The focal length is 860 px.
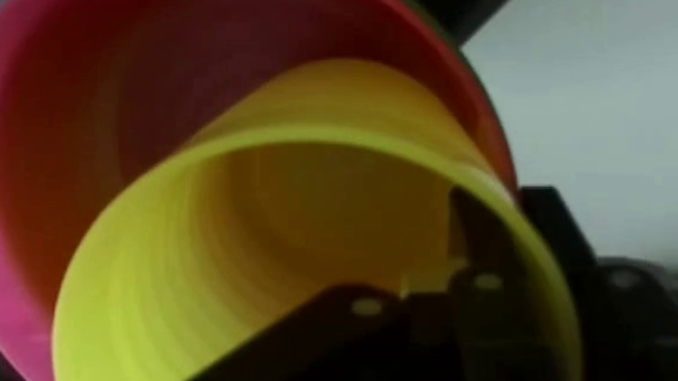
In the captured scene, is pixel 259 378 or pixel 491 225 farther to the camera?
pixel 491 225

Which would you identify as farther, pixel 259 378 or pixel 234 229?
pixel 234 229

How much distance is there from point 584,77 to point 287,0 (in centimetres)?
25.6

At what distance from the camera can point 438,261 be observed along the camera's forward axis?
20.2 cm

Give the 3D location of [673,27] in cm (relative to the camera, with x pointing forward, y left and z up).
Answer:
(39.3, -15.5, 7.5)

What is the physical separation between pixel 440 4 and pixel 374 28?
0.025 meters

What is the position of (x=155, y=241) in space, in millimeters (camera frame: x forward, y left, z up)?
(177, 37, -10)

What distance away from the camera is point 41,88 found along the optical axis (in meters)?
0.191

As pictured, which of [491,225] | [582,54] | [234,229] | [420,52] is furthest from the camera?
[582,54]

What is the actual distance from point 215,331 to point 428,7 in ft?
0.307

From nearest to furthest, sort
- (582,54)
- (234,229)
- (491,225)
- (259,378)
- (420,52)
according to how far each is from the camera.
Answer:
(259,378)
(491,225)
(420,52)
(234,229)
(582,54)

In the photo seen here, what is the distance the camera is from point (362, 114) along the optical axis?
13.6cm

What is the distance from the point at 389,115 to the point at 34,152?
95 mm

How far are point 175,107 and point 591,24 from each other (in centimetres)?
25.6

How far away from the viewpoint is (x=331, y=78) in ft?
0.562

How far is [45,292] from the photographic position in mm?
196

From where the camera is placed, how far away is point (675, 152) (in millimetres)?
424

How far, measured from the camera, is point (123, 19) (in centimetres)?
19.4

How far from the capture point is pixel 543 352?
10.3cm

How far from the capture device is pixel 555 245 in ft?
0.465

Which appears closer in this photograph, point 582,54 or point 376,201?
point 376,201

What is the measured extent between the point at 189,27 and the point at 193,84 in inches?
0.56

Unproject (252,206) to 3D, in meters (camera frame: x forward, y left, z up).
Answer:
(0.207, 0.021, -0.004)
